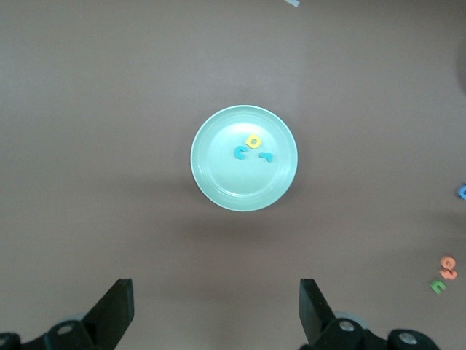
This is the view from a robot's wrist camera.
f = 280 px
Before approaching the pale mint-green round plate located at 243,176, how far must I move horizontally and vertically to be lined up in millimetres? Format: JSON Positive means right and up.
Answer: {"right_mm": 26, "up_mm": 31}
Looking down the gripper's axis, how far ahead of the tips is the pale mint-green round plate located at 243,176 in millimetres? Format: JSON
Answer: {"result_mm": 385}
